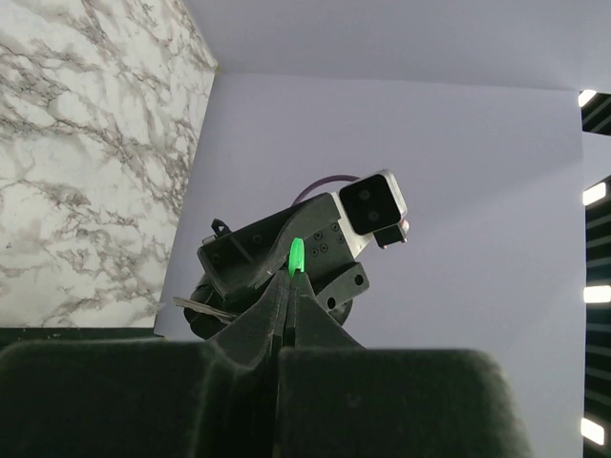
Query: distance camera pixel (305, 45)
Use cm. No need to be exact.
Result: 91
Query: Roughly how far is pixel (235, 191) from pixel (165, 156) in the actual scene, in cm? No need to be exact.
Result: 20
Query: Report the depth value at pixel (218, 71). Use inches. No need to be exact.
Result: 41
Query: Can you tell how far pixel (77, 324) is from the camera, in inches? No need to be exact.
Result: 25
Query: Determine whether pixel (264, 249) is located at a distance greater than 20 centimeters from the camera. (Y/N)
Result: Y
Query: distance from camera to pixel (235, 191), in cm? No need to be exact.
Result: 98
